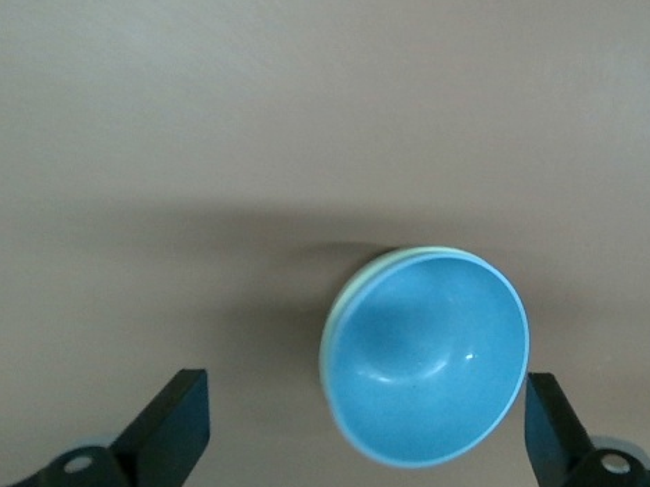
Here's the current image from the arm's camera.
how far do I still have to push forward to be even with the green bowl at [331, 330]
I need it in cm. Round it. 16
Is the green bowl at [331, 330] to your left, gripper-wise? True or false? true
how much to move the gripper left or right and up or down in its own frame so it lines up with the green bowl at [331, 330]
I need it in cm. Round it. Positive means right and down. [-3, 4]
